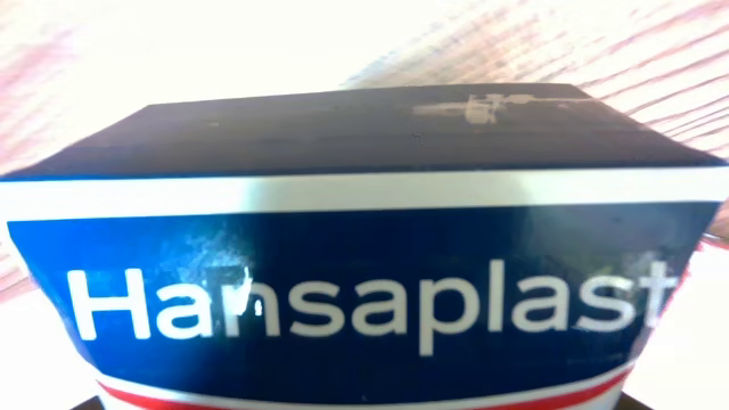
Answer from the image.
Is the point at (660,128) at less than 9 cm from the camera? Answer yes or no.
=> No
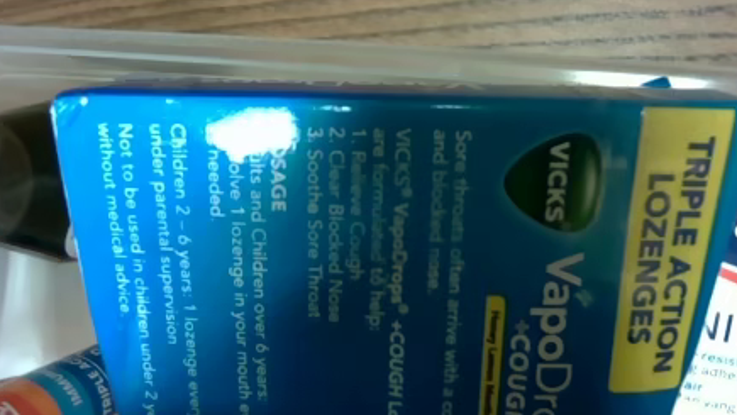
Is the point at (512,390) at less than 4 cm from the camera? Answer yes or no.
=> No
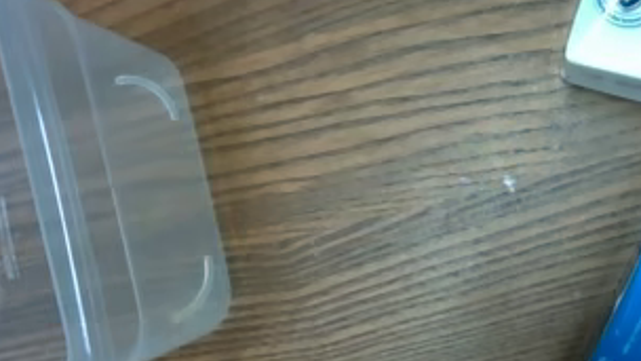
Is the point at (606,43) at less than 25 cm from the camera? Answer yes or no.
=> Yes
